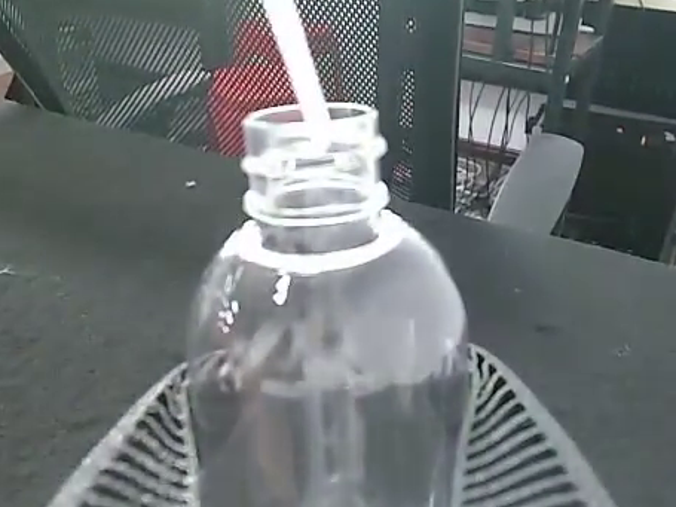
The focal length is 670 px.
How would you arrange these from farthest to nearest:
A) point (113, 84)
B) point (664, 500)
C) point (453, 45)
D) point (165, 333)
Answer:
point (113, 84) → point (453, 45) → point (165, 333) → point (664, 500)

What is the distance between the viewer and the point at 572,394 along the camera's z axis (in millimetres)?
325

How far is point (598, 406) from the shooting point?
1.045 ft

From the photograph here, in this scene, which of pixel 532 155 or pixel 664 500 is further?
pixel 532 155

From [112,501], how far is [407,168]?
499 millimetres

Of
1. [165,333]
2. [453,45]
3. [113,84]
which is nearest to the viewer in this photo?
[165,333]

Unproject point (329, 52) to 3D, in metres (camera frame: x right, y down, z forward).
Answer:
(-0.007, -0.159, 0.532)

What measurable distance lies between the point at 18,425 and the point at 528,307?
267 mm

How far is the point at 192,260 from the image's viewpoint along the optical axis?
0.42 metres

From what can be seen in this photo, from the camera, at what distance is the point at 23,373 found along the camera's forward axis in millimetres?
346

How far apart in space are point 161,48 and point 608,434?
1.541ft

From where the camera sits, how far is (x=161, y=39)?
1.895 ft

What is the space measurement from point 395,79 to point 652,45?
1533 millimetres

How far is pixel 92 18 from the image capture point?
59.2cm

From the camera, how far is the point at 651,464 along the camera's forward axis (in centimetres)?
29.1

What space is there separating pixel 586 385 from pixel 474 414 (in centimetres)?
23.3

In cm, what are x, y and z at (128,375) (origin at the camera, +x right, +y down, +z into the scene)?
(-10.4, 6.0, 34.2)

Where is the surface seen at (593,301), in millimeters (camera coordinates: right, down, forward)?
(148, 28, 385)

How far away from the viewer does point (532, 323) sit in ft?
1.21

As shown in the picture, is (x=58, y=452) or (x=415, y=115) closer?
(x=58, y=452)

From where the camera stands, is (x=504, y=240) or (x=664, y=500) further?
(x=504, y=240)

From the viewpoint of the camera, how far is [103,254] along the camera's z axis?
1.419ft

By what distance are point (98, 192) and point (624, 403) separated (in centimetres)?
37.7
